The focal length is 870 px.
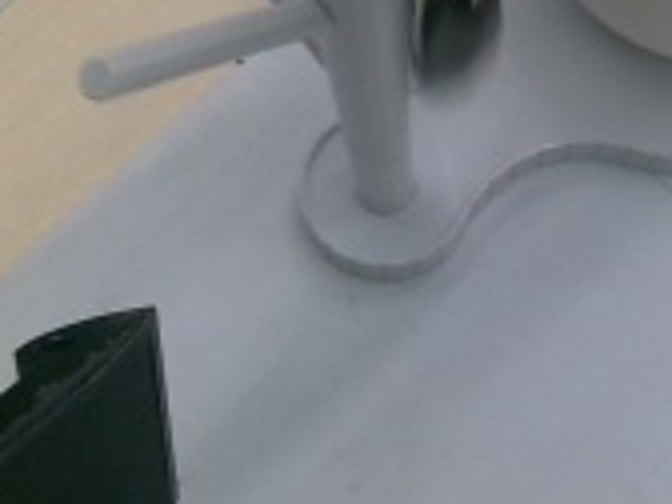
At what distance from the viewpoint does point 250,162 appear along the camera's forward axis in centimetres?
31.8

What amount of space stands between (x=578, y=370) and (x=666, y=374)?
31 mm

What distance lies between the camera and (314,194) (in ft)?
0.981

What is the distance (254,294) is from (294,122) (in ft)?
0.213

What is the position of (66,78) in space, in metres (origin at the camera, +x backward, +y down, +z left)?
(-0.344, -0.064, 0.098)

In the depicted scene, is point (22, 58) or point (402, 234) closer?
point (402, 234)

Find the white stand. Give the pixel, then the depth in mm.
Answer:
(354,66), 211 mm

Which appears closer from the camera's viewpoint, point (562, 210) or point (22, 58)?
point (562, 210)

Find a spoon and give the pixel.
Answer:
(458, 6)

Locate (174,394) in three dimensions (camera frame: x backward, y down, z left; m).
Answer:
(-0.296, 0.047, 0.052)

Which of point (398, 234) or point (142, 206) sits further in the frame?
point (142, 206)

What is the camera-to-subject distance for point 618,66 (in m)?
0.311

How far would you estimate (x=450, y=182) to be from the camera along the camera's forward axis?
300 millimetres

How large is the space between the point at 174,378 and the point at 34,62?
0.136 metres

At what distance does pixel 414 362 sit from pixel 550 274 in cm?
5.8

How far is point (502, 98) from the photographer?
309mm

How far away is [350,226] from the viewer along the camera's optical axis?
0.296 metres

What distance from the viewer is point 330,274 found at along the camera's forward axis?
0.305m

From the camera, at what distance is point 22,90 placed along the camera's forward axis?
13.54 inches
